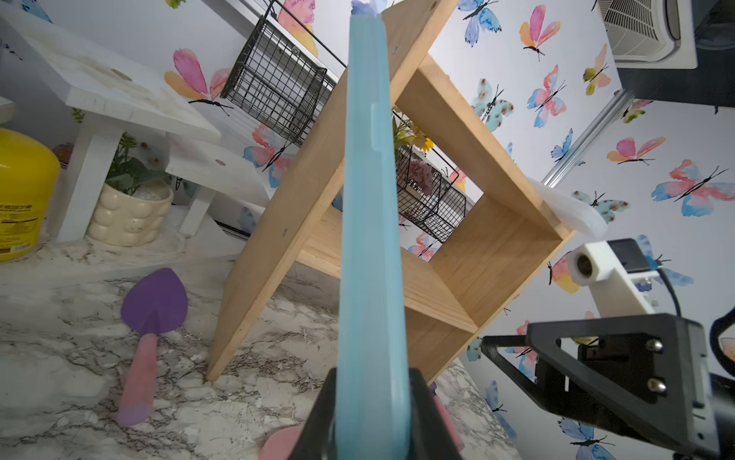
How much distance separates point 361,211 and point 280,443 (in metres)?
0.365

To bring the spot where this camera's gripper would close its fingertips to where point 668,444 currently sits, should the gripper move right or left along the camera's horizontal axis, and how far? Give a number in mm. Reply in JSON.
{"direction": "right", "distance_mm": 141}

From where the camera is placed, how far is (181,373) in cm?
31.6

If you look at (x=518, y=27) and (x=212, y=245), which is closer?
(x=212, y=245)

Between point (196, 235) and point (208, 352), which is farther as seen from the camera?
point (196, 235)

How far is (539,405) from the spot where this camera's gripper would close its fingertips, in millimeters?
207

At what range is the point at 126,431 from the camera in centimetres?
25.0

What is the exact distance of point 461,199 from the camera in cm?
73.4

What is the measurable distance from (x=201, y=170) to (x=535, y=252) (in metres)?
0.562

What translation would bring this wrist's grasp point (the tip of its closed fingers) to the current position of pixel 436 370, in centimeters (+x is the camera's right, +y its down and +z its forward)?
(12.8, 19.8, 41.1)

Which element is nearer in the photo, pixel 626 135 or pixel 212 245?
pixel 212 245

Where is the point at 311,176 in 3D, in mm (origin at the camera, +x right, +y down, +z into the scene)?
(-71, -64, 304)

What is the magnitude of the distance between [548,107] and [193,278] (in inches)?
39.11

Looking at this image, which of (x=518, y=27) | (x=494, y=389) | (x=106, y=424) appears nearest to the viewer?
(x=106, y=424)

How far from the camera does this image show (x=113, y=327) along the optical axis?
0.308 metres

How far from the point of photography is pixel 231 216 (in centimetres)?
63.9

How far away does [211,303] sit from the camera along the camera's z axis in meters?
0.421

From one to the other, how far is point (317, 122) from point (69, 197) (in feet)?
1.035

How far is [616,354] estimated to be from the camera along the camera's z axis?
0.587 ft

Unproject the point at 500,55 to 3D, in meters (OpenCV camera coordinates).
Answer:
(0.326, -0.422, 0.649)

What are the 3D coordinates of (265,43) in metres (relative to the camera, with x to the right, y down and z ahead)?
(-0.191, -0.322, 0.463)

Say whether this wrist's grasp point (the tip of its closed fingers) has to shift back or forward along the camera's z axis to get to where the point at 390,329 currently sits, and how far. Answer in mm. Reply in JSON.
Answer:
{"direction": "back", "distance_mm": 24}

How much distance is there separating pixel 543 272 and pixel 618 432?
742mm

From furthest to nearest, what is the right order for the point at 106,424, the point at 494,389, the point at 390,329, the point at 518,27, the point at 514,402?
1. the point at 494,389
2. the point at 514,402
3. the point at 518,27
4. the point at 106,424
5. the point at 390,329

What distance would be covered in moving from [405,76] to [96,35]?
53.2 cm

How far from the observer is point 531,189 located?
347mm

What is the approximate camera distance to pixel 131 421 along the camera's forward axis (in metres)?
0.239
